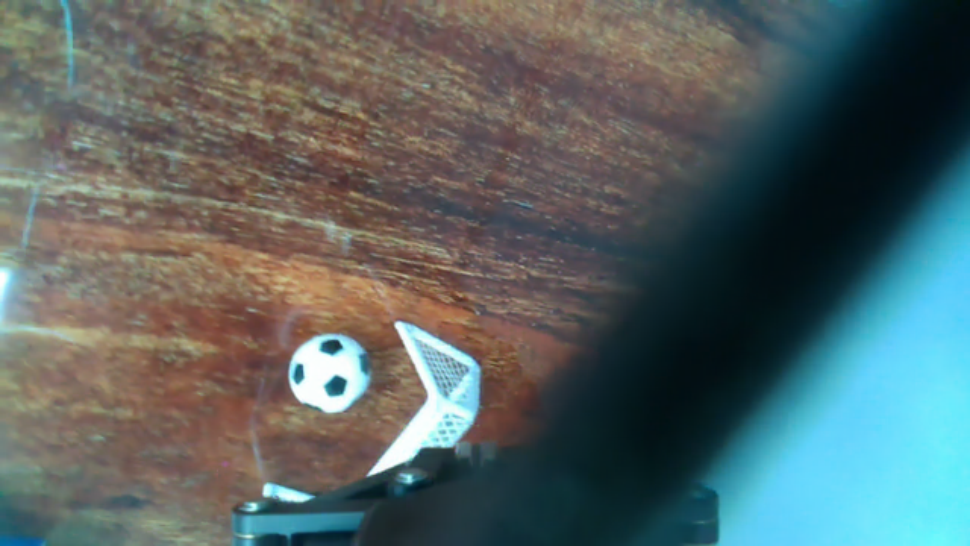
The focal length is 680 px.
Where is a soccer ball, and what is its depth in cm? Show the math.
Pixel: (331, 363)
Edges: (290, 373), (370, 373)
Size in the image = 370 - 290 = 80 px
Real size ≈ 3.5 cm
Depth = focal length × real size / size in the image = 680 × 3.5 / 80 = 29.8 cm
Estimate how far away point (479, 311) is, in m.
0.359
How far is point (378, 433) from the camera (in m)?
0.370
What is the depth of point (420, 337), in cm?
34.9
